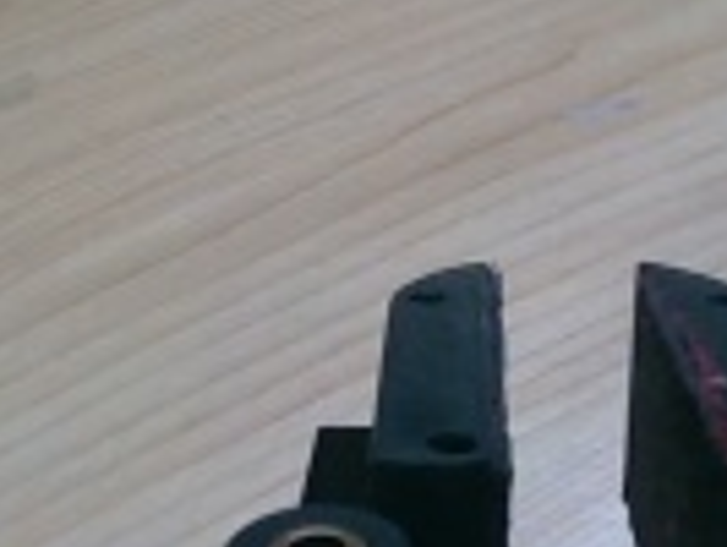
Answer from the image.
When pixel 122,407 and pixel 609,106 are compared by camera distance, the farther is pixel 609,106.
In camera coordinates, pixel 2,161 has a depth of 23.6 cm.
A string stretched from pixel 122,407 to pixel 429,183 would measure 7.2 cm.
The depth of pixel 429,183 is 22.4 cm.
